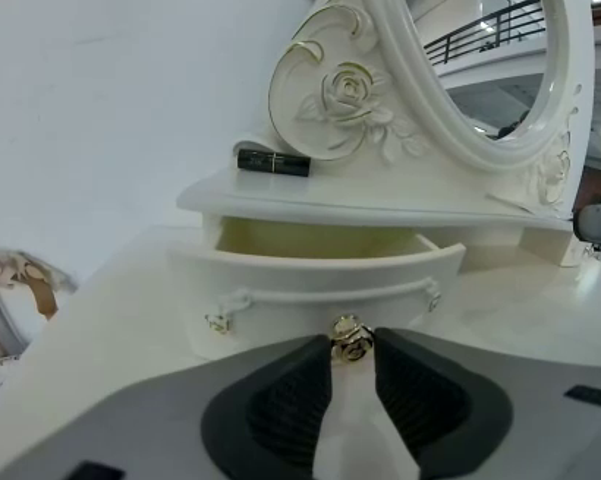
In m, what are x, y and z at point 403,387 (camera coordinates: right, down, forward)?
(0.038, 0.060, 0.074)

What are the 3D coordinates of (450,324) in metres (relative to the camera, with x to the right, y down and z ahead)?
(0.133, 0.081, 0.167)

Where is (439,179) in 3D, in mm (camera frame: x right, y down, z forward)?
(192, -85, 263)

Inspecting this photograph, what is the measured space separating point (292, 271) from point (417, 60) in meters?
0.265

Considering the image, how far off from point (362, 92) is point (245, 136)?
13.1 cm

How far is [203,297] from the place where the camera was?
119mm

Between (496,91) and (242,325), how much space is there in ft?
15.054

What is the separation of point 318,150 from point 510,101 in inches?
183.65

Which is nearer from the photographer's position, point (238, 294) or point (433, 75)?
point (238, 294)

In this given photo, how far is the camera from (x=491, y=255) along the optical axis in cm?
28.1

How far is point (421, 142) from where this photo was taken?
238 millimetres

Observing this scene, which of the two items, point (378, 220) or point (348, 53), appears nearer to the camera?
point (378, 220)

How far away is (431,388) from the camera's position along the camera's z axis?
0.059m

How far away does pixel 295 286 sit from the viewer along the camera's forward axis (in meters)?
0.111

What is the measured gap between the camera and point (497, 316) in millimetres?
166

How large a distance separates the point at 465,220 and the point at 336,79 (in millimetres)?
185

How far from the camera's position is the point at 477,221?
155 mm

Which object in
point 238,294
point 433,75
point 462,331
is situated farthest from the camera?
point 433,75

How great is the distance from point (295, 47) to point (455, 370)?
27.6 cm

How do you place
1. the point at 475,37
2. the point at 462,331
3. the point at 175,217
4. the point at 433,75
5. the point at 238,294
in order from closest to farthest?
the point at 238,294, the point at 462,331, the point at 433,75, the point at 175,217, the point at 475,37

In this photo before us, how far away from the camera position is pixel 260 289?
0.111 metres

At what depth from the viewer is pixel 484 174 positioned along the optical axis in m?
0.261

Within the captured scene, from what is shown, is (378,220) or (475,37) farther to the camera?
(475,37)
